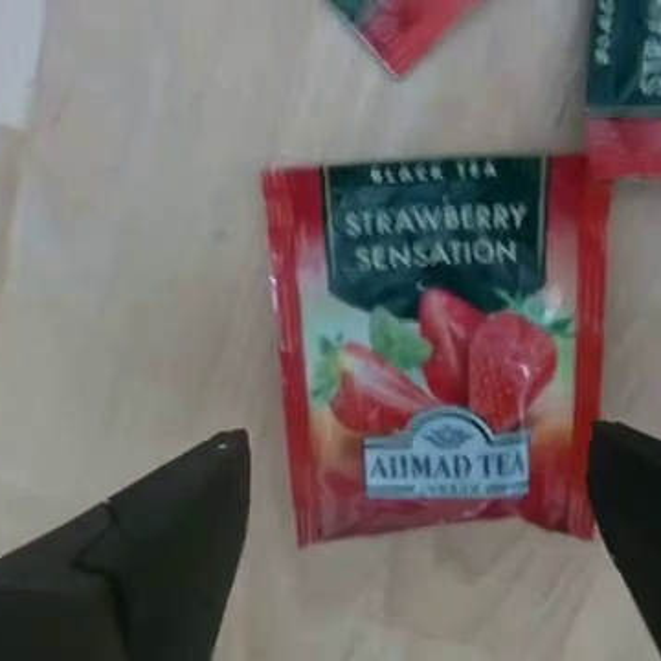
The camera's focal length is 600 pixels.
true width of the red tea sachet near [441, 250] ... 6.3 cm
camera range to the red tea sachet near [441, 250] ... 11.2 cm
